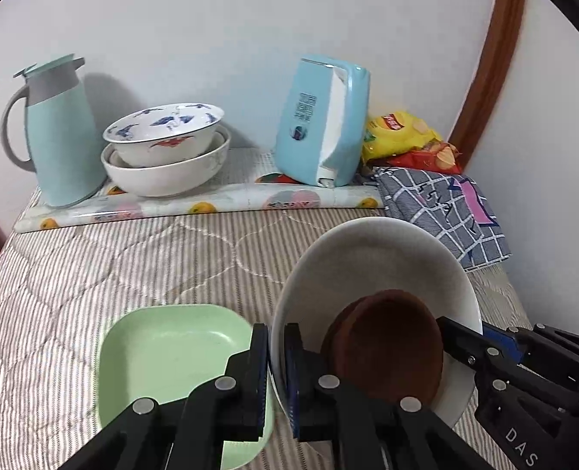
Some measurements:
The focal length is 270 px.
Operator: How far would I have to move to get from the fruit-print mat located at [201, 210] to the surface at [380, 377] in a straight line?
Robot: 29.5 cm.
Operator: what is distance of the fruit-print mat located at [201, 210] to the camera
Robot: 33.7 cm.
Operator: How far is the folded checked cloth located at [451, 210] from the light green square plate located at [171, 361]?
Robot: 46.1 cm.
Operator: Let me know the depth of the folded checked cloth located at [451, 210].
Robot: 39.6 cm.
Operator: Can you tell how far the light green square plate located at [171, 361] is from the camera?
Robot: 20.0 cm.
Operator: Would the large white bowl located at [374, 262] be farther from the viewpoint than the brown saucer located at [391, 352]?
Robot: Yes.
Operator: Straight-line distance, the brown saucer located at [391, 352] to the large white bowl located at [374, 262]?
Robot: 5.1 cm.
